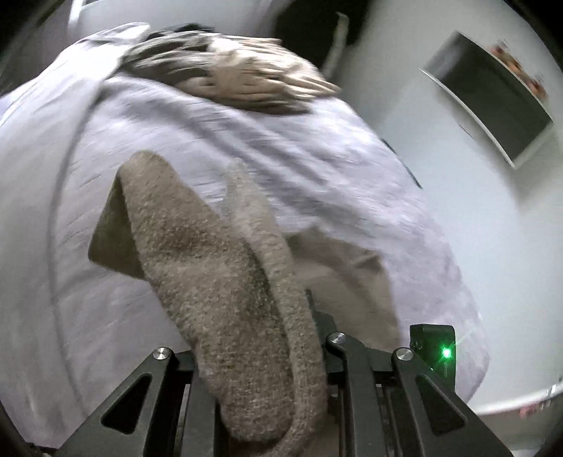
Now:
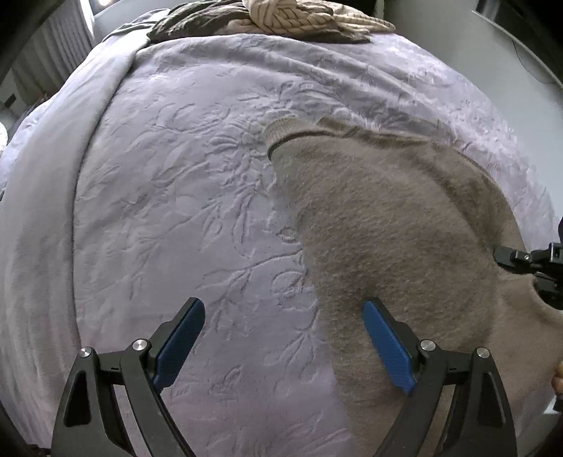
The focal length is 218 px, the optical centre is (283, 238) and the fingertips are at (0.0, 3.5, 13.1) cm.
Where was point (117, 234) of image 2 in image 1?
[98, 289]
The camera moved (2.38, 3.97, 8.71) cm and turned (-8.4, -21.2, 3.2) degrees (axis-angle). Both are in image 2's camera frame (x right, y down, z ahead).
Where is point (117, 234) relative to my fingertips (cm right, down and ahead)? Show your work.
Match in image 1: (98, 289)
Lens distortion: too large to triangulate
Depth by eye ≈ 15.3 cm
Right of the camera ≈ -14.8 cm
Down from the camera ≈ -0.3 cm
Offset = (right, down, depth) - fingertips = (-14.8, -0.3, 15.3) - (0.0, 3.5, 13.1) = (-14.8, -3.8, 2.2) cm
Between the fingers? no
